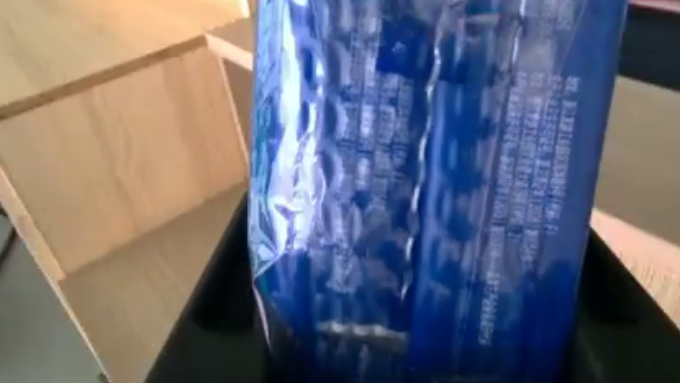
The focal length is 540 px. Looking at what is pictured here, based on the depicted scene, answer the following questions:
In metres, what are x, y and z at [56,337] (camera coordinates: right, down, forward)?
(-0.905, 0.468, 1.717)

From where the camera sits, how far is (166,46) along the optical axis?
75.4 cm

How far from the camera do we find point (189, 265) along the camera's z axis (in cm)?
77.3

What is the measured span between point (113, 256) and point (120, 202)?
0.088m

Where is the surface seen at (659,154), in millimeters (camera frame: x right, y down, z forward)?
(251, -29, 418)

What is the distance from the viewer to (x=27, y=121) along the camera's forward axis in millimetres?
666

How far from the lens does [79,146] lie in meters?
0.719

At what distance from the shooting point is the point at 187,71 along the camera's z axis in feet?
2.501

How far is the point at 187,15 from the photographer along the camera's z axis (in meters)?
0.876

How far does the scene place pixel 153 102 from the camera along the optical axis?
0.752 m

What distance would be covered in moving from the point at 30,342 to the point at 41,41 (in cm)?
125.8

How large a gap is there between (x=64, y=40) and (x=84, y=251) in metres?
0.324

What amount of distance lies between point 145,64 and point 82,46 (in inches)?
5.10

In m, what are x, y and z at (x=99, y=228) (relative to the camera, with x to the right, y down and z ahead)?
(-0.351, 0.053, 0.785)

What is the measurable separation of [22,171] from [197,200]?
256mm

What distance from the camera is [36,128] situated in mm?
675

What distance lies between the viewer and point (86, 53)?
76.4cm
